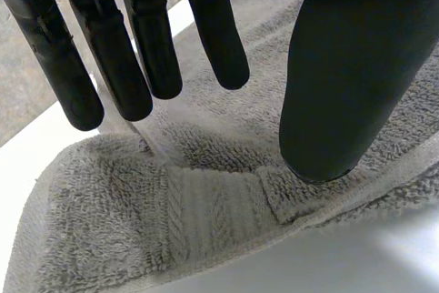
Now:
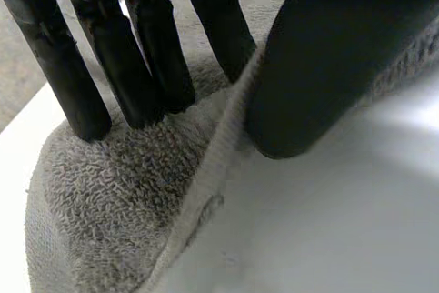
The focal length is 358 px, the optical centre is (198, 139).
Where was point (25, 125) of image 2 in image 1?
[46, 128]
